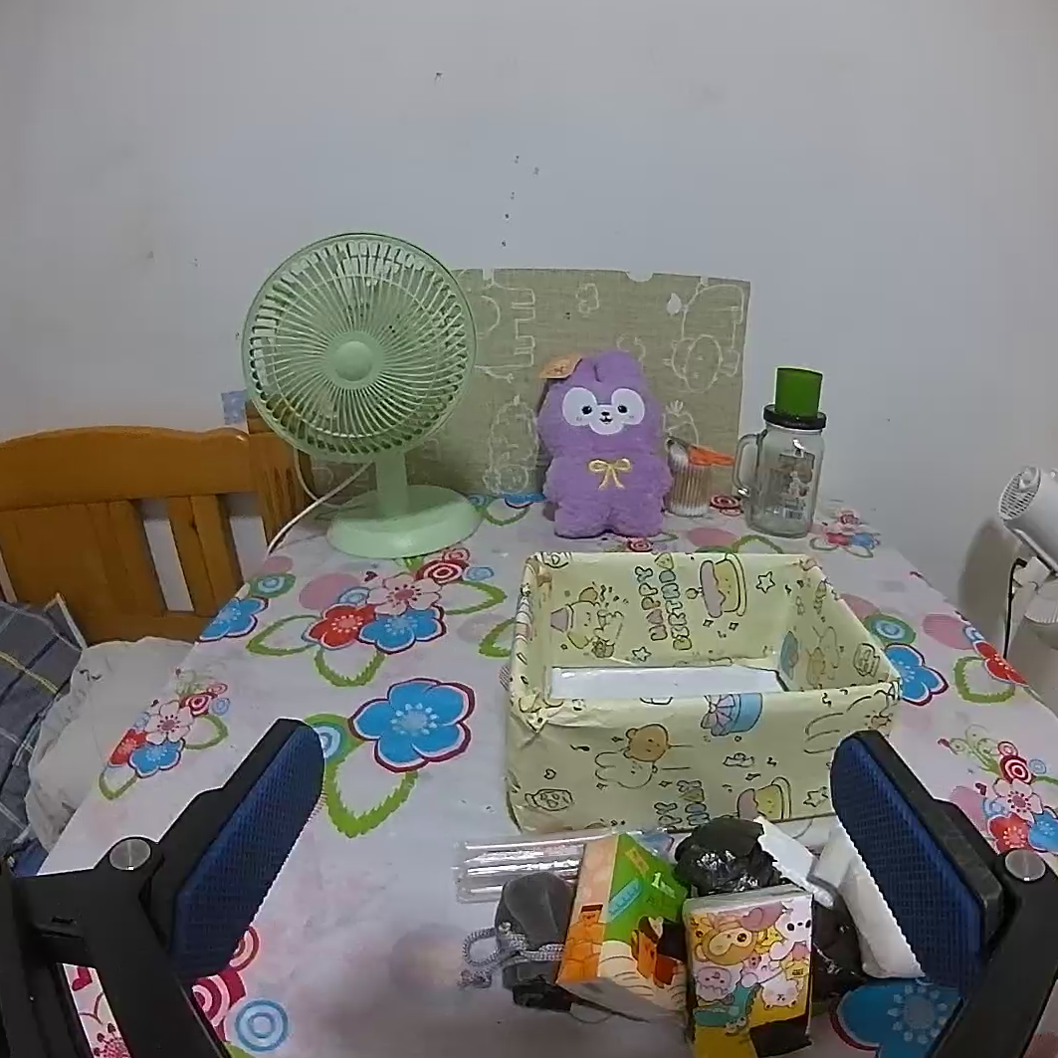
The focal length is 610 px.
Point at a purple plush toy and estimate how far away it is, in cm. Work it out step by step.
Pixel: (605, 453)
Edge pixels: (545, 457), (667, 439)
Size in the image = √((667 - 545)² + (457 - 439)²) = 123 px
Physical size ≈ 13.9 cm
Distance from the camera = focal length · physical size / size in the image = 610 · 13.9 / 123 = 68.9 cm
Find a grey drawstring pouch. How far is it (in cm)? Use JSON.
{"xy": [533, 936], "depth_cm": 21.5}
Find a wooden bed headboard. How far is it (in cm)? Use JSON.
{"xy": [91, 513], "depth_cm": 72.2}
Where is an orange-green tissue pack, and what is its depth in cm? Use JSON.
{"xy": [618, 931], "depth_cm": 20.0}
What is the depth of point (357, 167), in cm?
60.0
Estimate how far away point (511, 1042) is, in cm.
19.7
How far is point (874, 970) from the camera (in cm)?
19.2
